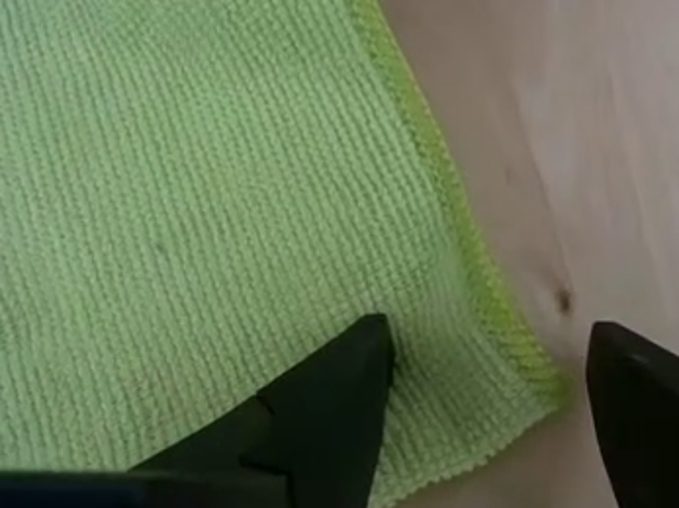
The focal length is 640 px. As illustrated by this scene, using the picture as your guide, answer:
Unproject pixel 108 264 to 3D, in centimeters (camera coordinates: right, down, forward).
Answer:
(-4.4, 0.2, 12.9)

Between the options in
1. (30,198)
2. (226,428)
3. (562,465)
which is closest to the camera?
(226,428)

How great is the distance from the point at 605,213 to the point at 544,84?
0.096 ft

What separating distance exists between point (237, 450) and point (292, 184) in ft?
0.231

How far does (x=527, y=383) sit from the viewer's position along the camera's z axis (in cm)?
11.1

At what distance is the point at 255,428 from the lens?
69 mm

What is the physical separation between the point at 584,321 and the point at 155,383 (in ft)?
0.264

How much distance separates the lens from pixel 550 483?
111mm

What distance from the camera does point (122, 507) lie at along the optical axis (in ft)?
0.122

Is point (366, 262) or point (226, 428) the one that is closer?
point (226, 428)

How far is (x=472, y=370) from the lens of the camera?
11.4 centimetres

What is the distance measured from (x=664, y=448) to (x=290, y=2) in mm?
108

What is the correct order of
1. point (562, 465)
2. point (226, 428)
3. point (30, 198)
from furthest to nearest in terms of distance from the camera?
point (30, 198), point (562, 465), point (226, 428)

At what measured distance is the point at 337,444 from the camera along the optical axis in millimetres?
68

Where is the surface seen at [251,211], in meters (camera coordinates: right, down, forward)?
(-0.017, -0.008, 0.128)

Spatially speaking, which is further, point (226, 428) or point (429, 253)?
point (429, 253)

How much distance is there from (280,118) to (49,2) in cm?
5.5

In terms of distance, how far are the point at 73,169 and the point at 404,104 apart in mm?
67

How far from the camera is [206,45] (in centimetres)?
13.4

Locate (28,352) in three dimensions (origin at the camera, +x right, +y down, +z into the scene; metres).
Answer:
(-0.057, 0.018, 0.126)

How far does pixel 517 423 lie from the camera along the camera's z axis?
0.361 ft

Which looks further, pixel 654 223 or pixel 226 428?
pixel 654 223

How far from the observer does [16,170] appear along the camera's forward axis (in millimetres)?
134
